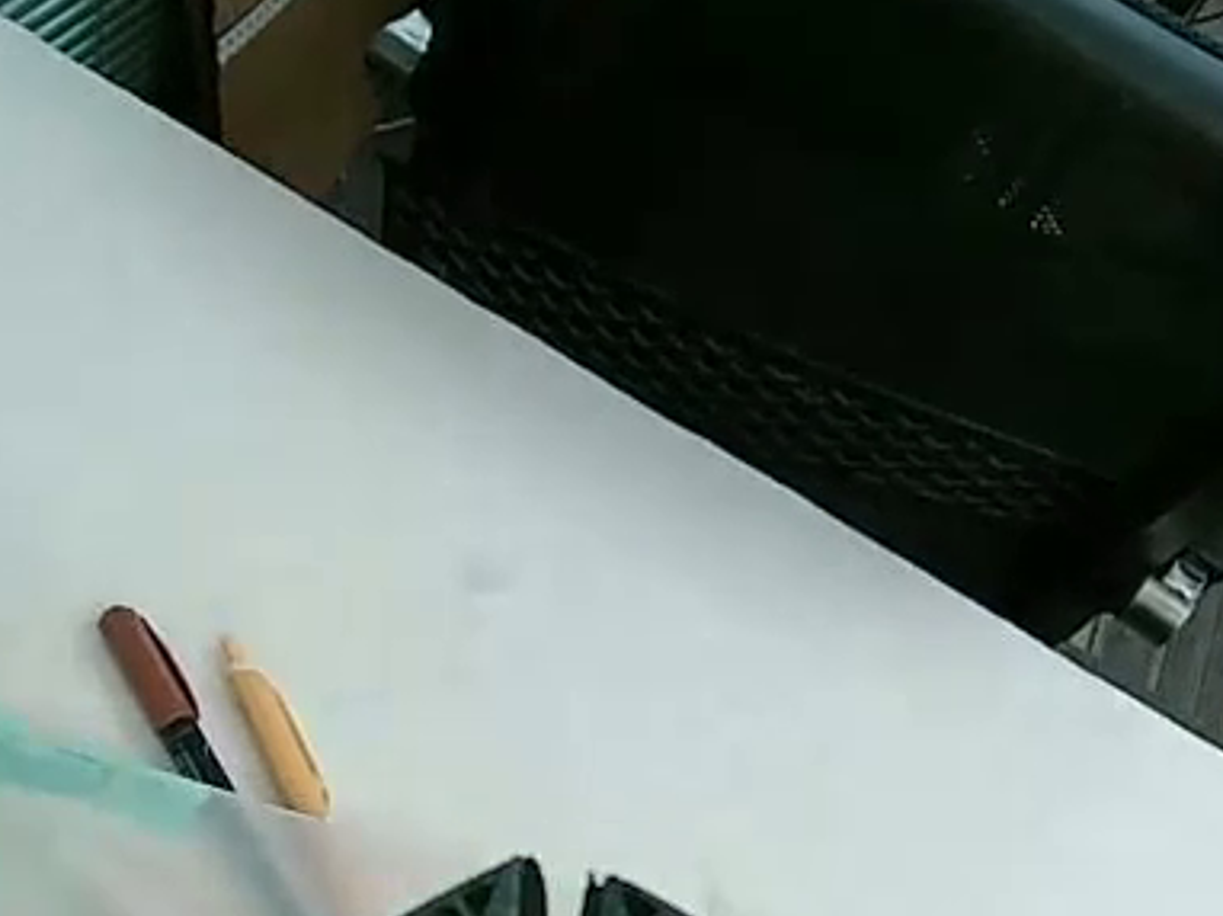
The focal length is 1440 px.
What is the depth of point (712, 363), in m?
0.710
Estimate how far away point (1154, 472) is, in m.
0.655
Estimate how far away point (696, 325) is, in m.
0.699
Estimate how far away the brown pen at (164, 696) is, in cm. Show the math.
Actual size ~ 6.0 cm
Edge pixels: (114, 606), (213, 785)
Size in pixels = sqrt((213 - 114)**2 + (785 - 606)**2) = 205 px
Depth = focal length * actual size / size in pixels = 1440 * 6.0 / 205 = 42.1 cm
